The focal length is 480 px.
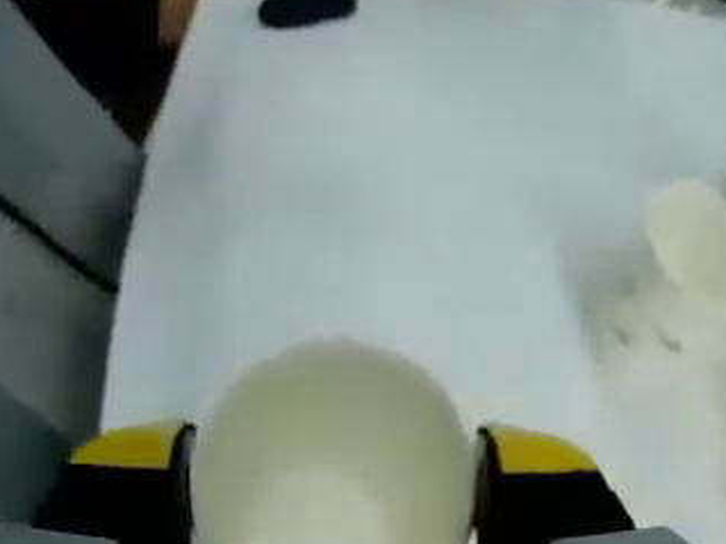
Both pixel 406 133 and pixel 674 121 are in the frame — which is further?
pixel 674 121

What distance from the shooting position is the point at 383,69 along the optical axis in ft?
1.236

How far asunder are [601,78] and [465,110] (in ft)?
0.558

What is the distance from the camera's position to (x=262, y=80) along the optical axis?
36.1cm

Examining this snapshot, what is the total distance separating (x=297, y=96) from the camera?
35.0 centimetres

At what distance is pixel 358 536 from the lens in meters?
0.093

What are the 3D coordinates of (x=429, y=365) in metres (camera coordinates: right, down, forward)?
(0.032, 0.045, 0.227)

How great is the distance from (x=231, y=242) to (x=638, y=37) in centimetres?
53.2

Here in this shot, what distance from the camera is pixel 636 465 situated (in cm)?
19.6

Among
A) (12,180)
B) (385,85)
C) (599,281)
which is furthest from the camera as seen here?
(385,85)

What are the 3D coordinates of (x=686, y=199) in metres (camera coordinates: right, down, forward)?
(0.153, -0.029, 0.190)

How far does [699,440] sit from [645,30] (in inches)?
20.53

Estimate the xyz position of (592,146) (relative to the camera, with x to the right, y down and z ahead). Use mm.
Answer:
(177, -91, 332)

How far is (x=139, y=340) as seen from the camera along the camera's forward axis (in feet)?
0.738

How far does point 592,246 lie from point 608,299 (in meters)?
0.038

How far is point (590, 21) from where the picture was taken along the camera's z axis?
0.477 metres

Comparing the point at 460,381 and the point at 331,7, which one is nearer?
the point at 460,381

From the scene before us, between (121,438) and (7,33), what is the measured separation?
25.1 centimetres

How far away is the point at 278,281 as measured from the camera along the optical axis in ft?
0.823

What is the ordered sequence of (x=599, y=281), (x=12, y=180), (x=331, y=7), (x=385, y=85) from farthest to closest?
(x=331, y=7)
(x=385, y=85)
(x=599, y=281)
(x=12, y=180)

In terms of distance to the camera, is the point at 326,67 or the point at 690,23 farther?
the point at 690,23

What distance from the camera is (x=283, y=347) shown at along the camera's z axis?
229 millimetres

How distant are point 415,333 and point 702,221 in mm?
151
